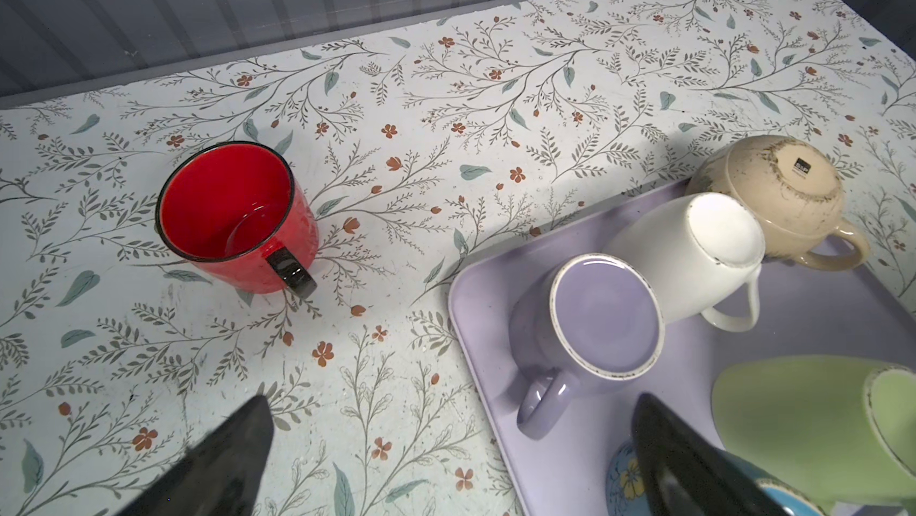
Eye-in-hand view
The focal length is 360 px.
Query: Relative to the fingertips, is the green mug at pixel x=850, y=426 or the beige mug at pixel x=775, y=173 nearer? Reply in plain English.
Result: I'd say the green mug.
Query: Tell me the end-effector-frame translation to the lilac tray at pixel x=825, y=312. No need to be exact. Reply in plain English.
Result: It's 34 centimetres right, 14 centimetres down and 19 centimetres forward.
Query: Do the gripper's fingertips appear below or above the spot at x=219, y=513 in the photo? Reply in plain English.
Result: In the photo, the gripper's fingertips are above the spot at x=219, y=513.
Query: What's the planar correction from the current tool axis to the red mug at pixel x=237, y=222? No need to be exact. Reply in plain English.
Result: To line the gripper up with the red mug at pixel x=237, y=222 in its own frame, it should move 18 centimetres left and 6 centimetres down.
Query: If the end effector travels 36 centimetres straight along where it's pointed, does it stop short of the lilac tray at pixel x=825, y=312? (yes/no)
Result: no
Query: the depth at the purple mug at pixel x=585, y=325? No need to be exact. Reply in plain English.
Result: I'd say 22 centimetres.
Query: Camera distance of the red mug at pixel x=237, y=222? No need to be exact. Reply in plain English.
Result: Approximately 32 centimetres.
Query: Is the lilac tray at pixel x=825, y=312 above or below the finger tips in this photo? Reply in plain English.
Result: In the photo, the lilac tray at pixel x=825, y=312 is above the finger tips.
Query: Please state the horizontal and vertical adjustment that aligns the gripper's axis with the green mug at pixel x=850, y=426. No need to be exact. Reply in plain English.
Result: To line the gripper up with the green mug at pixel x=850, y=426 in its own frame, it should move 23 centimetres right and 11 centimetres down.
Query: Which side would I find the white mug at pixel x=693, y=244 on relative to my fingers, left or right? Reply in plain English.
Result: Going by the photo, right.
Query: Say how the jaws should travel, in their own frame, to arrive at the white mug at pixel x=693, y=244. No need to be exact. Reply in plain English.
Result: Measured from the fingertips in the tool frame, the white mug at pixel x=693, y=244 lies 16 centimetres right, 4 centimetres down and 14 centimetres forward.
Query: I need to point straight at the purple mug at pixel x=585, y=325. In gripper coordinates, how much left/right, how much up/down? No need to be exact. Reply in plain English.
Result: The sideways and vertical offset from the gripper's axis to the purple mug at pixel x=585, y=325 is 9 centimetres right and 7 centimetres down.
